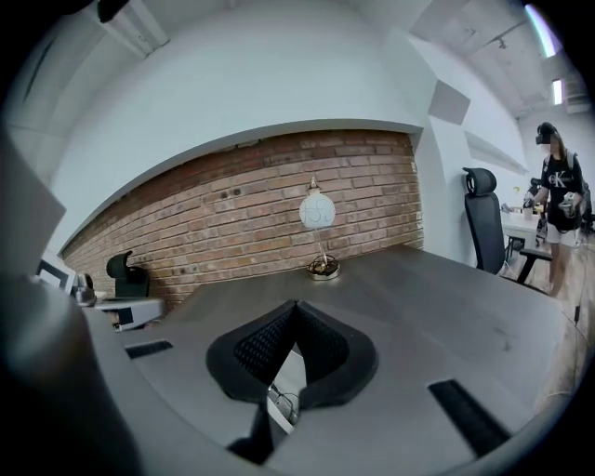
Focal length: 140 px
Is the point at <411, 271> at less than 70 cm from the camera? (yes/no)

Yes

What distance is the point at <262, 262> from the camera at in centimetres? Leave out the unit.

69.8

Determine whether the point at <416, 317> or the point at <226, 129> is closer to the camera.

point at <416, 317>

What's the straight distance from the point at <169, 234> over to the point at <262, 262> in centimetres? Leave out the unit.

58.4

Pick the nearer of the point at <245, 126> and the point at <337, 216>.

point at <245, 126>

